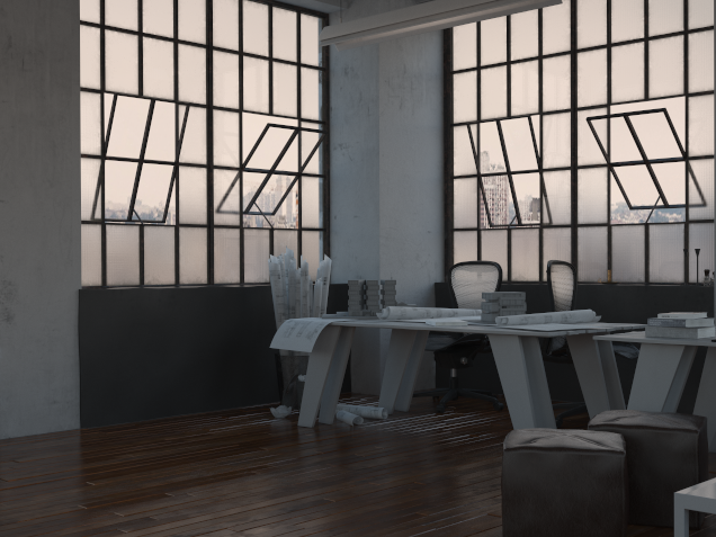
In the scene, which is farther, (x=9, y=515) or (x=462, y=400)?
(x=462, y=400)

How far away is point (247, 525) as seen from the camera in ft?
13.3

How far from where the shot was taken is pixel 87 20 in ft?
22.3

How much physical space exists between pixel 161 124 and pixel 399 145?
205cm

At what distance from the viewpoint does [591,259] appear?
765cm

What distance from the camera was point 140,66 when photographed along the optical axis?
709 centimetres

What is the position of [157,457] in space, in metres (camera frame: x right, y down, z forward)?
(-1.10, 1.04, 5.48)

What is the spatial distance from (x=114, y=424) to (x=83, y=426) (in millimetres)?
226

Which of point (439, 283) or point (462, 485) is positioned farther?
point (439, 283)

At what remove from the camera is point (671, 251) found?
23.6 ft

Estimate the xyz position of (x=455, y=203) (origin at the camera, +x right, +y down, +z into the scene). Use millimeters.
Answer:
(836, -560, 8566)

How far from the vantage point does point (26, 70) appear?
20.3 feet

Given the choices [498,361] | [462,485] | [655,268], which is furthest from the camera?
[655,268]

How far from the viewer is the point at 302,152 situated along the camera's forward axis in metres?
8.01

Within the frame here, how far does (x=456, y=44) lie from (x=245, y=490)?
16.6 feet

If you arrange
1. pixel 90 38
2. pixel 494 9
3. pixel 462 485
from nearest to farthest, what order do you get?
pixel 462 485, pixel 494 9, pixel 90 38

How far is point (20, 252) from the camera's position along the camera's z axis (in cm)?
617

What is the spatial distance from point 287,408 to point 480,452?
1.76 metres

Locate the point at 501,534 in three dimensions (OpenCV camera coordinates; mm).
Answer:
(561, 1038, 3895)

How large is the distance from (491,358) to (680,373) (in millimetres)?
3302

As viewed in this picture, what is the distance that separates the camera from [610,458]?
354cm

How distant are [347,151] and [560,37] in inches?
75.7

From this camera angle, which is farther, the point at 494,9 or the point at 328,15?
the point at 328,15
